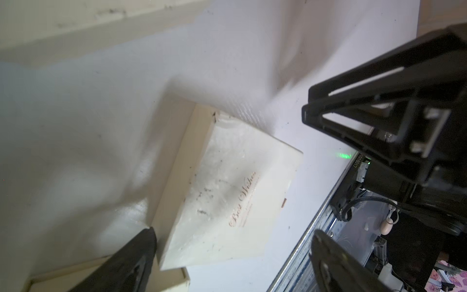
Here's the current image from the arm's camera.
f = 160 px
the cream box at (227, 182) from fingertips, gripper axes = left by 0.1 in, up by 0.7 in and forward by 0.9 in
